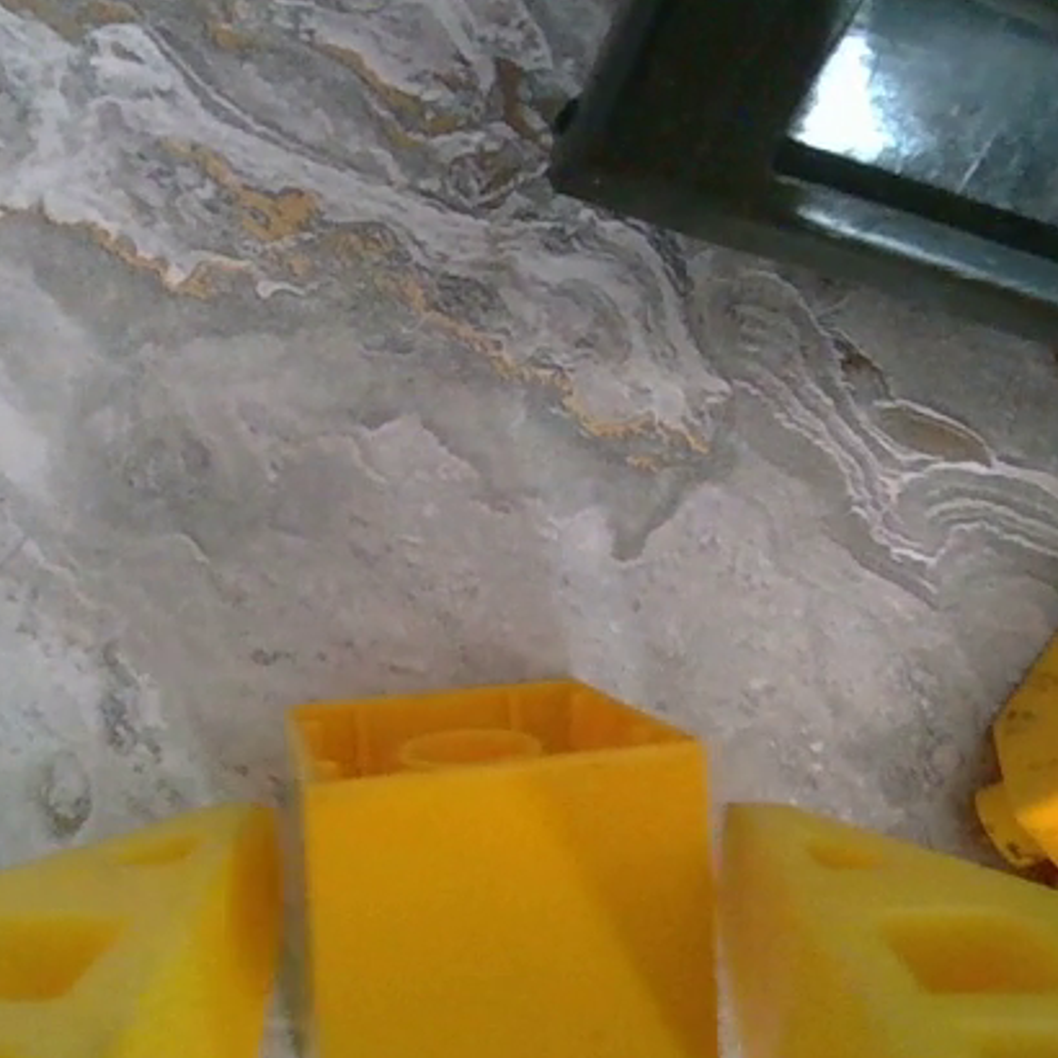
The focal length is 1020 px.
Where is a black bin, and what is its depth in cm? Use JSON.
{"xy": [728, 63], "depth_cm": 7.4}
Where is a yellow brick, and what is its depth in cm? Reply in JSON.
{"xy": [499, 930], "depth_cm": 7.7}
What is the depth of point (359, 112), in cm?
10.7
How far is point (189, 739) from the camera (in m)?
0.101
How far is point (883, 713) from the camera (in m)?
0.120
